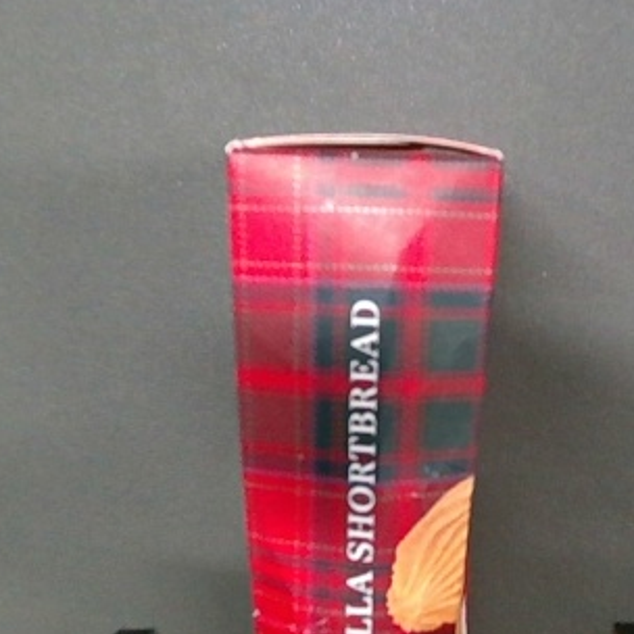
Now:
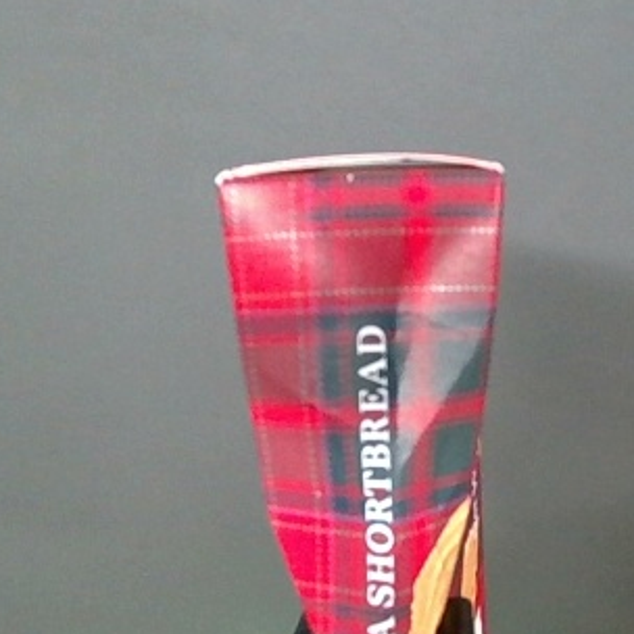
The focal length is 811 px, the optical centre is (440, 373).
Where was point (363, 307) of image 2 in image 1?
moved
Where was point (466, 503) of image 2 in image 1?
moved
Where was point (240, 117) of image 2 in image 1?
[115, 409]
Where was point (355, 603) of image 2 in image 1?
moved
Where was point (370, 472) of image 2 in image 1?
moved
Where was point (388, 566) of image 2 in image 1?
moved
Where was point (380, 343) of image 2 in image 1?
moved
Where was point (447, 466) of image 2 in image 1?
moved
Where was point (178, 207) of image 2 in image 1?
out of view
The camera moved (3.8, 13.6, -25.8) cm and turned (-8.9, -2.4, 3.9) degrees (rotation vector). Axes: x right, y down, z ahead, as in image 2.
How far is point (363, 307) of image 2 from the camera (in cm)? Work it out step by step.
Match in image 1: it moved, so can't triangulate
Depth ~ 12.0 cm
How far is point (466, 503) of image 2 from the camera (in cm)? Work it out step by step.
Match in image 1: it moved, so can't triangulate
Depth ~ 14.0 cm
